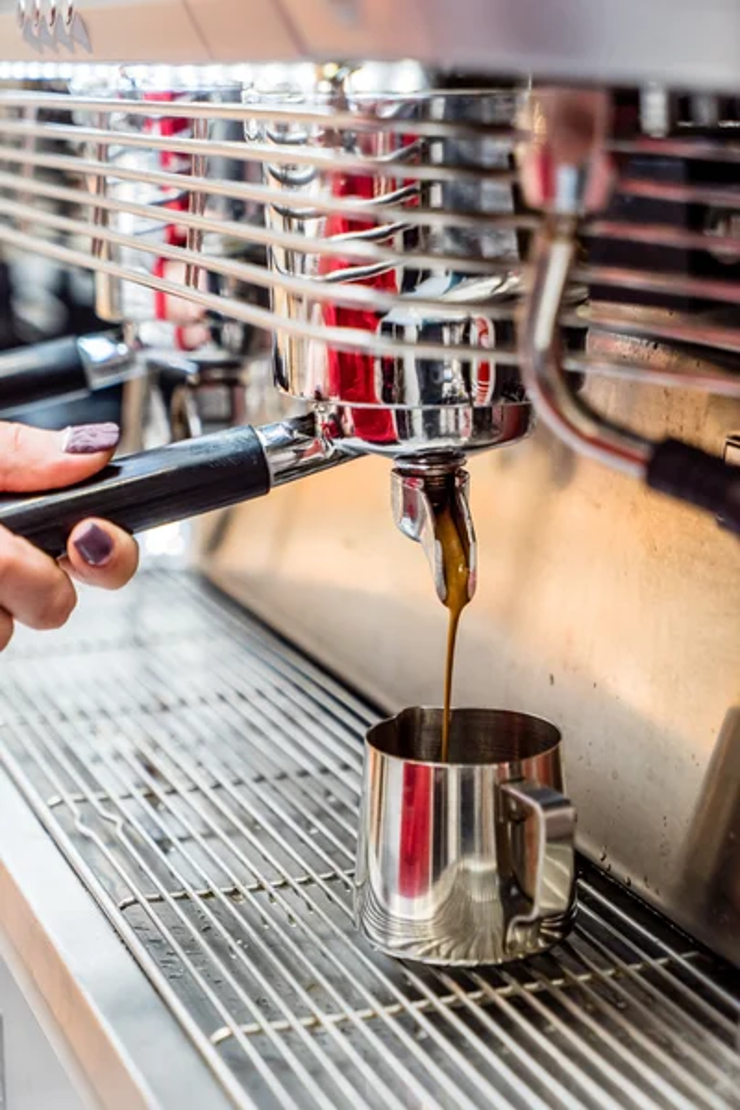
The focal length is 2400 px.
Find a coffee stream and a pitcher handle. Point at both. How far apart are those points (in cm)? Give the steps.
Coffee stream: at (454, 594), depth ≈ 76.1 cm
Pitcher handle: at (546, 851), depth ≈ 72.1 cm
Difference across the image ≈ 8.1 cm
Depth difference = 76.1 − 72.1 = 4.0 cm
Distance = √(difference across the image² + depth difference²) = √(8.1² + 4.0²) = 9.0 cm
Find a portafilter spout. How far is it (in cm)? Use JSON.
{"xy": [435, 511], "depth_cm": 74.9}
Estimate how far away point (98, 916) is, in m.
0.792
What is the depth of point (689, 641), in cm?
79.1
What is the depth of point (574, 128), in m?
0.548
